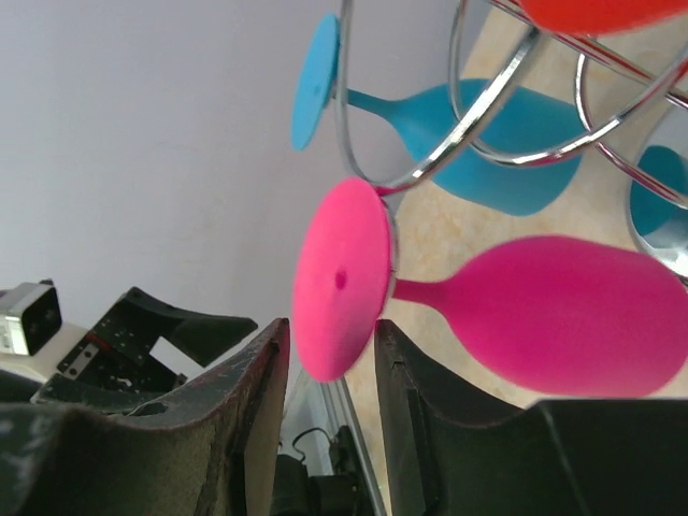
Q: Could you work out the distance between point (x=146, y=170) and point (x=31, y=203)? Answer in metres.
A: 0.157
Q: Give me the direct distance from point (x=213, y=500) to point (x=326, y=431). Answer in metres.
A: 0.701
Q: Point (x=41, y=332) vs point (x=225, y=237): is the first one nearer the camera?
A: Yep
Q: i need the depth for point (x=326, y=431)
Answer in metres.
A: 0.716
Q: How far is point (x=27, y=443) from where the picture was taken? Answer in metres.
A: 0.031
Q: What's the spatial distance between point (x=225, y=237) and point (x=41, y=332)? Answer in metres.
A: 0.355
